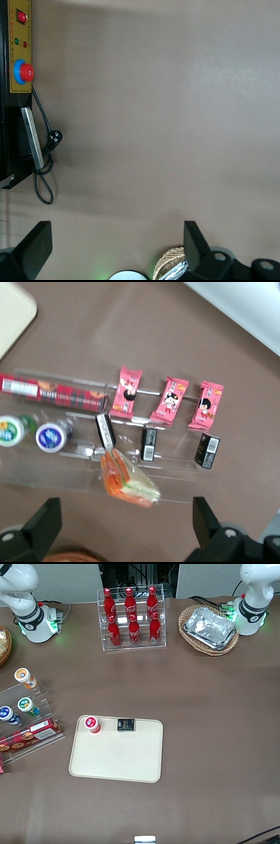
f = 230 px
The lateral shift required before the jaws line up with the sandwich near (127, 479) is 1.8 cm left.
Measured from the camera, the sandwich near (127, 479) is 38.1 cm away.
